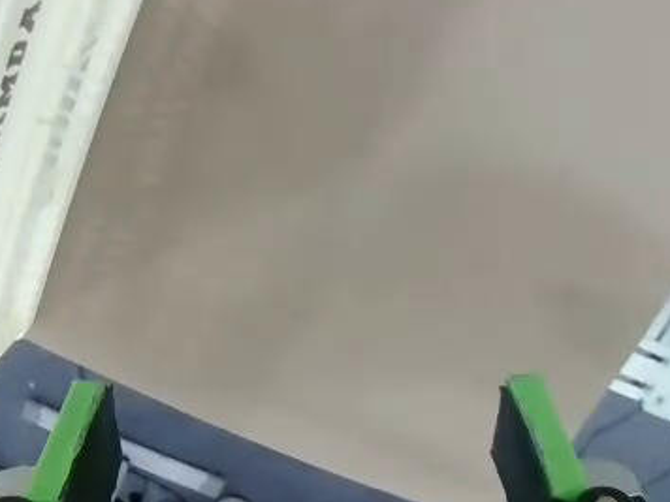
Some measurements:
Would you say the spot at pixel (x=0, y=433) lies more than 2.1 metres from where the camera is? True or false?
false
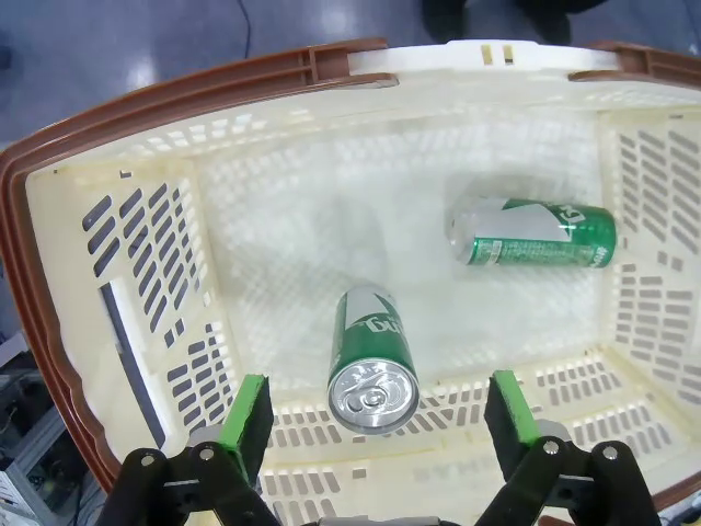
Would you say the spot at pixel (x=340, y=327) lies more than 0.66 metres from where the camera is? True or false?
false
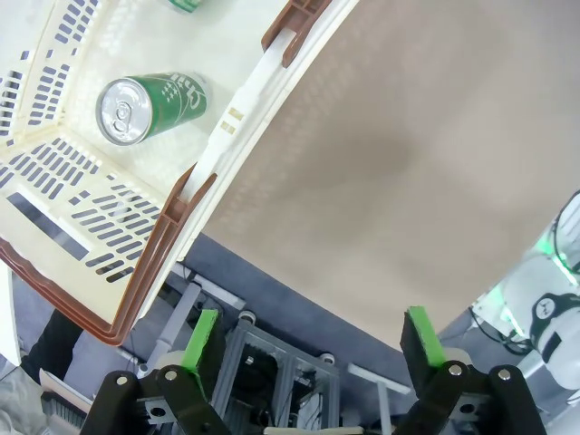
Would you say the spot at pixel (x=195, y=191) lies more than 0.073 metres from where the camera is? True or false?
true
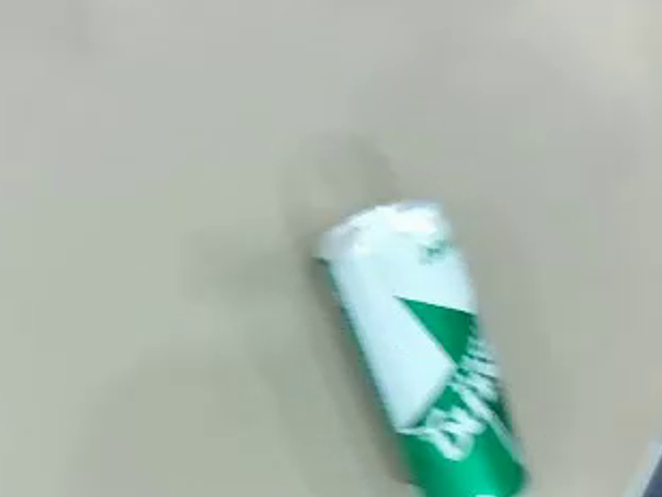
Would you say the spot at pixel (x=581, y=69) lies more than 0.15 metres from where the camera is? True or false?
true
